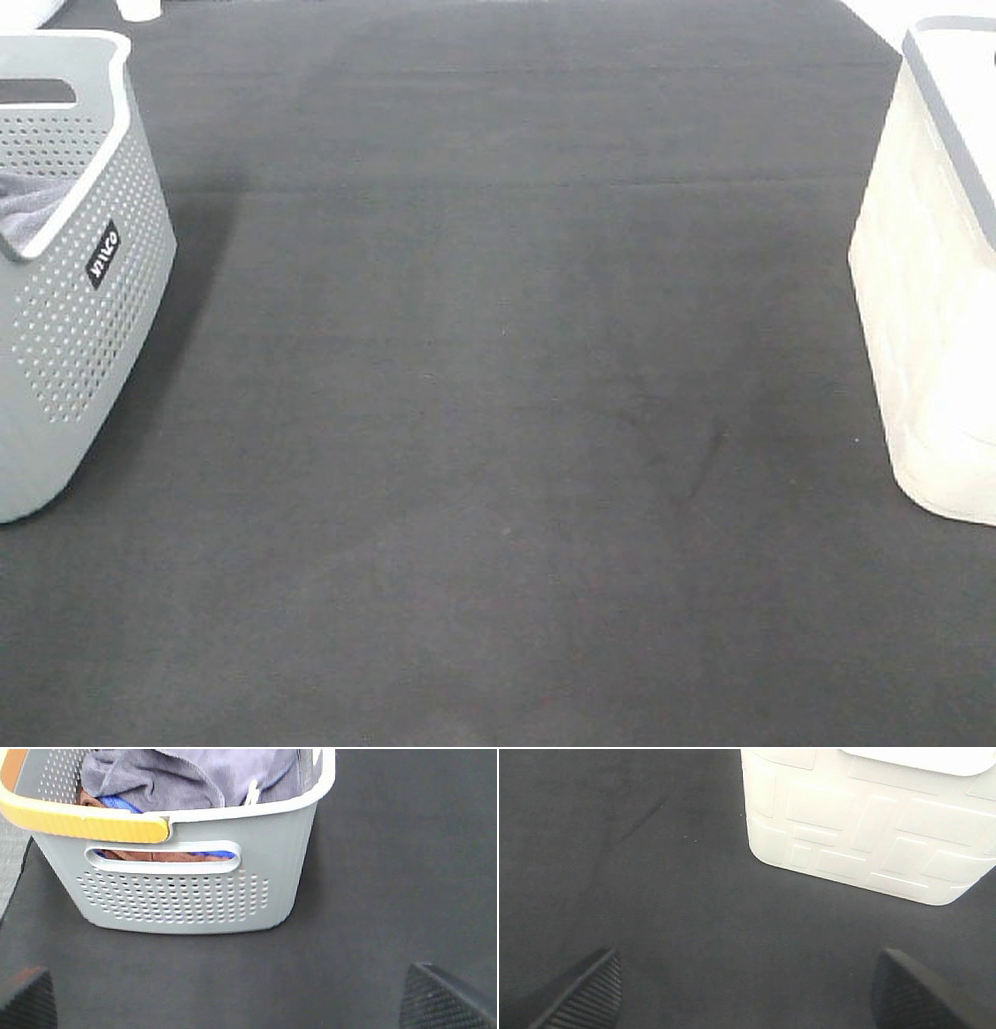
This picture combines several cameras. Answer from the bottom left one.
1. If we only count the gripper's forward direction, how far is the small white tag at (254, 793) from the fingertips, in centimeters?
That'd be 37.3 cm.
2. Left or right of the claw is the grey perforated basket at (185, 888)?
Left.
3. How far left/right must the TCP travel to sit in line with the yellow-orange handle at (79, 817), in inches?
Something like 3.8 in to the left.
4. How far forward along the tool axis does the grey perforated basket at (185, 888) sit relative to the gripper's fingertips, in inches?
9.8 in more.
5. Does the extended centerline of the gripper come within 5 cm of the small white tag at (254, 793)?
yes
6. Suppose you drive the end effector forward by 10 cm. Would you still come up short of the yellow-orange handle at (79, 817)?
yes
